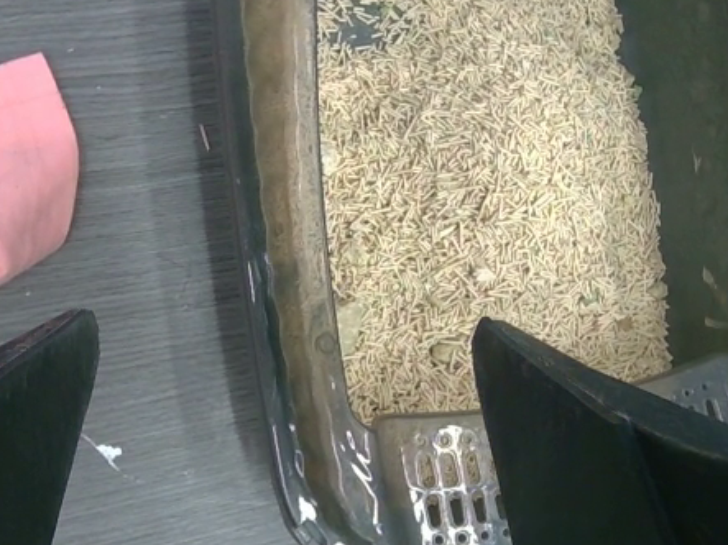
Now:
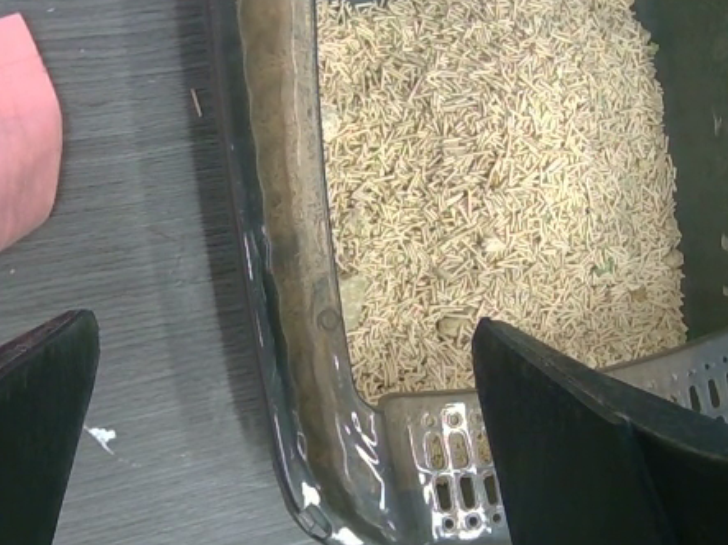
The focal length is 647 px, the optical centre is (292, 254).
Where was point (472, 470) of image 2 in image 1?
[461, 489]
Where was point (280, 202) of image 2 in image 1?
[282, 232]
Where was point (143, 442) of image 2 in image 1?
[148, 459]
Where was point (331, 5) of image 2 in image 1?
[332, 48]
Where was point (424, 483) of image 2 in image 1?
[416, 501]
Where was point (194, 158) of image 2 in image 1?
[202, 189]
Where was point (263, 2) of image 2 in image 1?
[269, 49]
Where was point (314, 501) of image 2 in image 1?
[311, 516]
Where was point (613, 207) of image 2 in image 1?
[600, 240]
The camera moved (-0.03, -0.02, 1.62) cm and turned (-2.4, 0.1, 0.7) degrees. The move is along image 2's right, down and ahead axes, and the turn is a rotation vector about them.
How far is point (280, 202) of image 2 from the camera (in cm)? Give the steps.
Match in image 1: (282, 232)
Lens distortion: small
Without the rotation = (282, 232) rotated by (2.4, -0.1, -0.7) degrees = (280, 205)
Disparity in y = 205 - 202 = 3 px, too small to triangulate
Estimated depth: about 22.4 cm
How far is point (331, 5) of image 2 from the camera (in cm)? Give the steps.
Match in image 1: (332, 48)
Lens distortion: small
Without the rotation = (332, 48) rotated by (2.4, -0.1, -0.7) degrees = (329, 17)
Disparity in y = 17 - 5 = 12 px
Pixels from centre = 17 - 254 = -237 px
Depth = (focal length * move down - pixels from centre * move ahead) / disparity = (647 * (-0.02) - (-237) * 1.62) / 12 = (-12.94 - (-383.94)) / 12 = 371 / 12 = 30.9 cm
